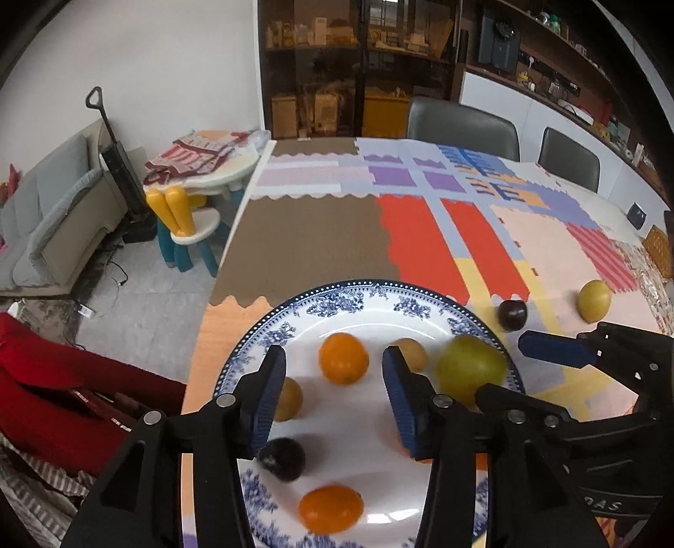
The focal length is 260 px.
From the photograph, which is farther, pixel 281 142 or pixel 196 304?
pixel 196 304

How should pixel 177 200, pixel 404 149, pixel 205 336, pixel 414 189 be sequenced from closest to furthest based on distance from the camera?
1. pixel 205 336
2. pixel 414 189
3. pixel 404 149
4. pixel 177 200

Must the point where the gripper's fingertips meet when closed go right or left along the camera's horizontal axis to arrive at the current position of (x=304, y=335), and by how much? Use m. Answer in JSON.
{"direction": "left", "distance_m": 0.021}

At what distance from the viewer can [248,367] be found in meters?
0.161

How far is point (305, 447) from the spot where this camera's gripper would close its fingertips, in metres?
0.066

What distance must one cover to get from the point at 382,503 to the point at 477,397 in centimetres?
8.5

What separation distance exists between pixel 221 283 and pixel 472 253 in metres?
0.262

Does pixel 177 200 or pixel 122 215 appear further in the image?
pixel 122 215

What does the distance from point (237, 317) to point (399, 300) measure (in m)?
0.131

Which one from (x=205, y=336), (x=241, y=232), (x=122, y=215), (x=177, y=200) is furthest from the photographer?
(x=122, y=215)

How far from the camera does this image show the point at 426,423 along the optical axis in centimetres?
7.2

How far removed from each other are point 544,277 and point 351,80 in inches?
47.43

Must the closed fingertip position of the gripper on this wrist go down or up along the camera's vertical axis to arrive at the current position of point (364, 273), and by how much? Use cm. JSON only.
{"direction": "up", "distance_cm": 4.7}

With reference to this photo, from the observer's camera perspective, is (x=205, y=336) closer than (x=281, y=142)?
Yes

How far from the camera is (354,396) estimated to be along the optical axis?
6.29 inches

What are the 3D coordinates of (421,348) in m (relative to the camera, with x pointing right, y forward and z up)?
(0.057, 0.161, -0.041)

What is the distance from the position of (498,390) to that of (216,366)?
0.593 feet

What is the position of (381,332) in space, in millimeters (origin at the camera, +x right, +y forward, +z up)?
(35, 190, -34)

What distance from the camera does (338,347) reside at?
0.517 feet

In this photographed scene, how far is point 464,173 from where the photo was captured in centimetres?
40.1

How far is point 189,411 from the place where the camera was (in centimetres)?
14.4

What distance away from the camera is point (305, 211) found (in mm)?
298

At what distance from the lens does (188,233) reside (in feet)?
3.305

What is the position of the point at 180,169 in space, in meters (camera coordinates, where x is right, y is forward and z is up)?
(-0.666, 0.896, 0.508)

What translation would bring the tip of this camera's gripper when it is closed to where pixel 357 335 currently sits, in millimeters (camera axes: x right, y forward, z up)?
(17, 58, -1)

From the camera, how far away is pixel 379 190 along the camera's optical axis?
0.335 metres

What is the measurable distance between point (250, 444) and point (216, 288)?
0.582 feet
